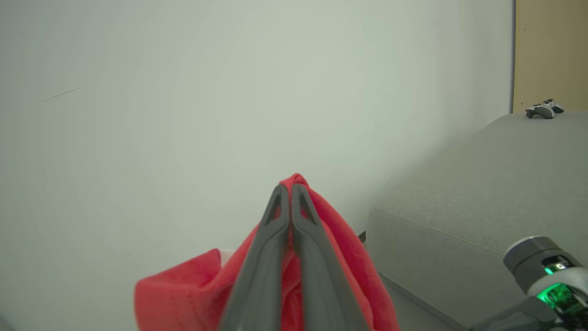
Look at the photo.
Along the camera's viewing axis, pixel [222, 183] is 26.9 inches out.
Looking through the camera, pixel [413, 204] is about 23.9 inches away.
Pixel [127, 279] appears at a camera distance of 23.5 inches.
